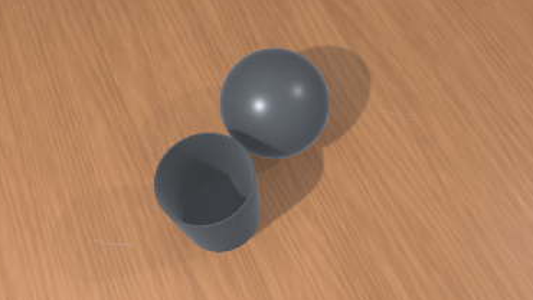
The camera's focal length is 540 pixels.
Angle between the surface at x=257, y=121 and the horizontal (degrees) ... 50°
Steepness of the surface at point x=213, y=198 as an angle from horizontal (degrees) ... 0°
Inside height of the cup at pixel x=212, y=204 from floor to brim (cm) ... 6 cm
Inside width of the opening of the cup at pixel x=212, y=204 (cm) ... 6 cm
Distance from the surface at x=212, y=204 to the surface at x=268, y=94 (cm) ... 9 cm
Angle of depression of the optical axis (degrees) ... 65°
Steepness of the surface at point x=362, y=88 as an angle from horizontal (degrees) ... 0°
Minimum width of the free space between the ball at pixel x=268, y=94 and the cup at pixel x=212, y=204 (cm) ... 1 cm
